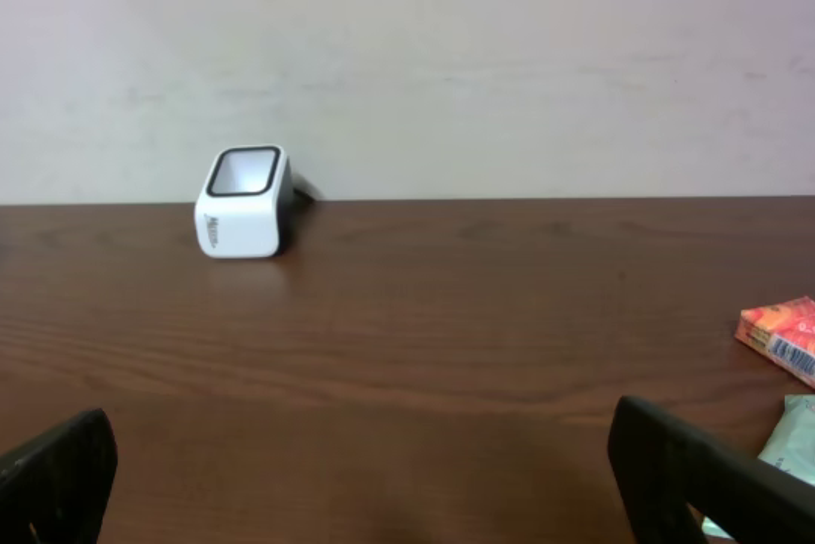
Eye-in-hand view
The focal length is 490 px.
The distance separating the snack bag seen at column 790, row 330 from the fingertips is 0.38 meters.
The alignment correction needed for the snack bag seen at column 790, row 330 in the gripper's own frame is 0.30 meters to the right and 0.10 meters down.
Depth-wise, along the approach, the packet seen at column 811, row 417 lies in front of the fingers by 0.14 meters.
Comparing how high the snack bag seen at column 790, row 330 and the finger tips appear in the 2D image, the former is higher.
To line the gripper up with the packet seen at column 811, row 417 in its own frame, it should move 0.26 meters to the right and 0.12 meters down.
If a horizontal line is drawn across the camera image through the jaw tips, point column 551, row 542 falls below it.
